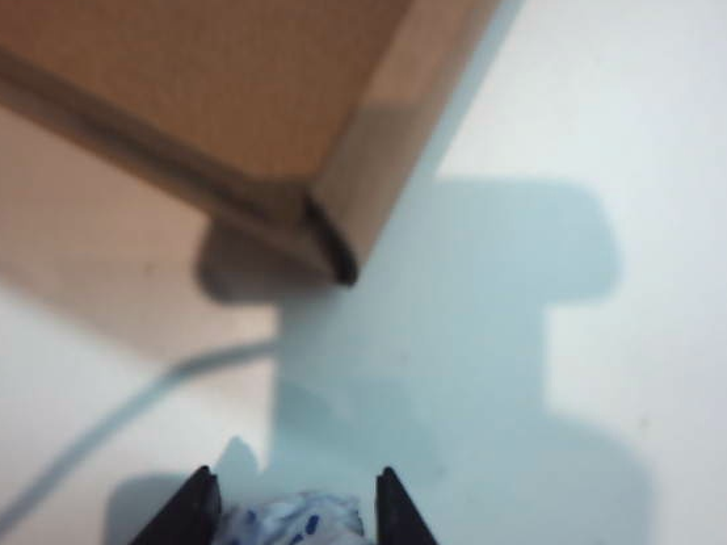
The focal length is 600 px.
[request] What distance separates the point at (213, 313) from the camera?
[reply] 0.120 metres
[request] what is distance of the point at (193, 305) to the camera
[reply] 0.120 metres
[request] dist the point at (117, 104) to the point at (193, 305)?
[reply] 0.044 metres
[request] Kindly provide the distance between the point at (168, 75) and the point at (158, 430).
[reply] 0.071 metres
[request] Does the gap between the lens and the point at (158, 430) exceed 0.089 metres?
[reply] Yes
